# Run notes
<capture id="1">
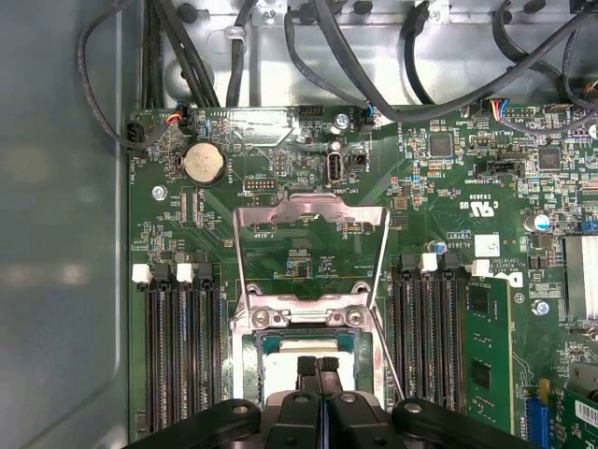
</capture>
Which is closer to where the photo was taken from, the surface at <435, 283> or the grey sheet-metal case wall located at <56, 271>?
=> The grey sheet-metal case wall located at <56, 271>
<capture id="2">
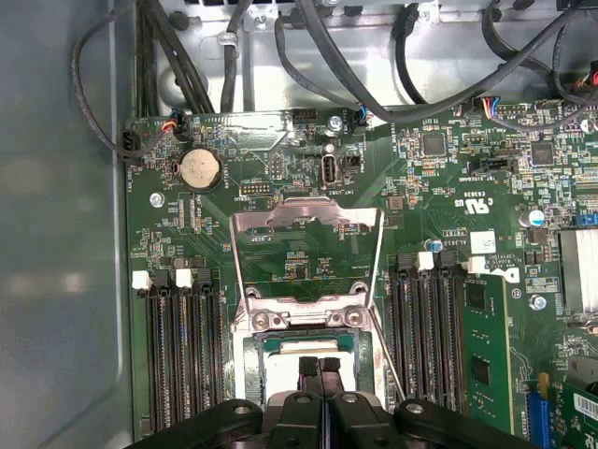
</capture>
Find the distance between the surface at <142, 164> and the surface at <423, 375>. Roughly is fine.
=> Approx. 180 millimeters
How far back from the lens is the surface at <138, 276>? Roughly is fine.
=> Approx. 172 millimeters
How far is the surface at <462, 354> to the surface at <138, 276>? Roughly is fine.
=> Approx. 161 millimeters
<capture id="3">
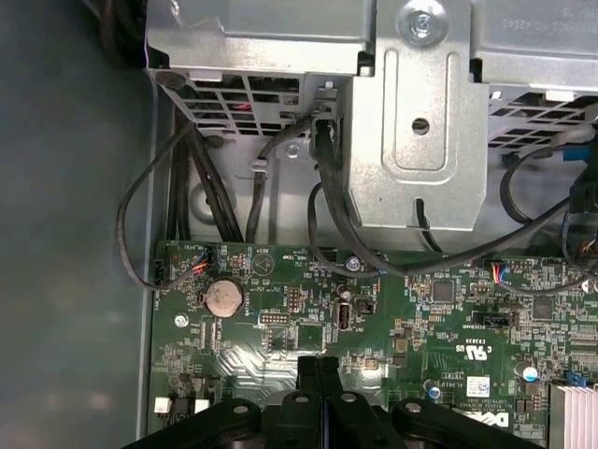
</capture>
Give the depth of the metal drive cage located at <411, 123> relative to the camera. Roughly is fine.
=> Approx. 128 millimeters
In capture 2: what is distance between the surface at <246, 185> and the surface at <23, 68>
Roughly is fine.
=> Approx. 101 millimeters
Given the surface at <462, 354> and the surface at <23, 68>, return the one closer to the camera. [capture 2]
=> The surface at <23, 68>
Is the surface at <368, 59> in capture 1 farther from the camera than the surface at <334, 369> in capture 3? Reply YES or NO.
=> YES
